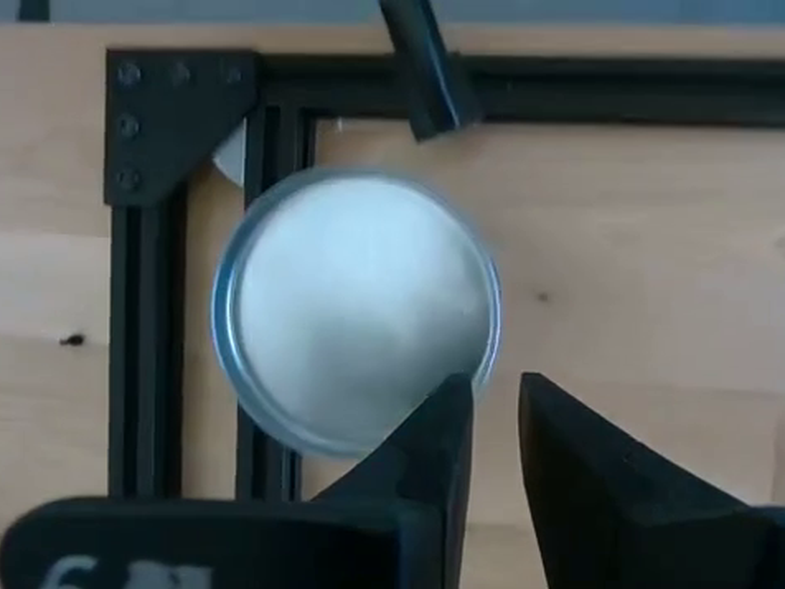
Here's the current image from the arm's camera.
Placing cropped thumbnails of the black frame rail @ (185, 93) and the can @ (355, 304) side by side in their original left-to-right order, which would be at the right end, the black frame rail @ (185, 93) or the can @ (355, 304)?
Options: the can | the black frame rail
the can
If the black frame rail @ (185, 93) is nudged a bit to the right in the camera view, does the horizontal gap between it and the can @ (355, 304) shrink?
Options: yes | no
yes
